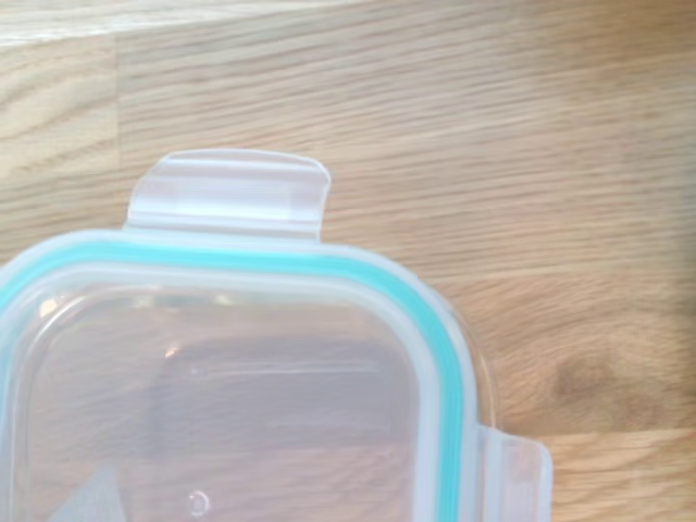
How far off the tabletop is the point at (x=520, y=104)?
approx. 0.0 centimeters
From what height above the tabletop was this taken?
approx. 22.0 centimeters
